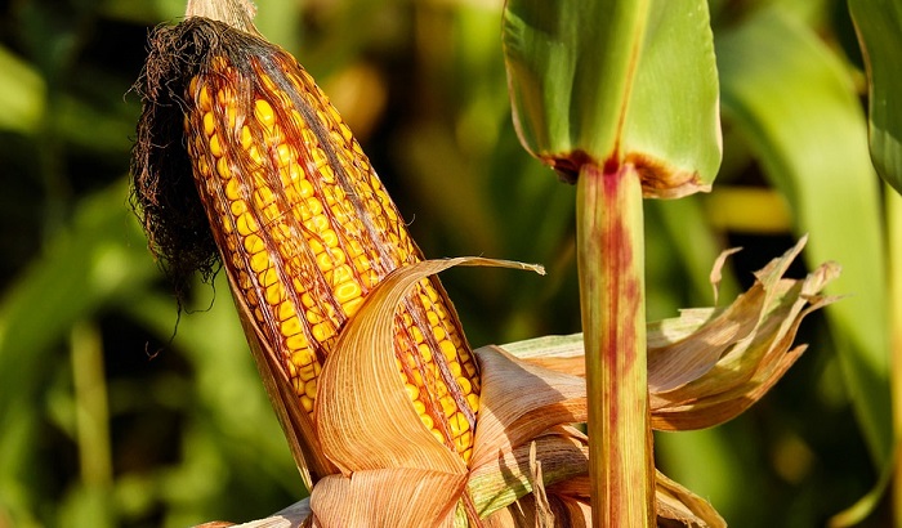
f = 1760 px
**Find the depth of the green stalk near x=615, y=345. Tell me briefly.**
Roughly 551mm from the viewpoint.

**Looking at the corn cob, how wide is it? Answer in a sentence.**
That'd be about 60mm.

**Is the breadth of the curled dry leaf near x=711, y=349 smaller than 30mm?**
No.

**Looking at the picture, what's the actual width of the green stalk near x=615, y=345? Tell me briefly.**
roughly 18mm

**How far is the corn cob from where the picture was taken? Tell me briefly.**
Roughly 610mm from the viewpoint.

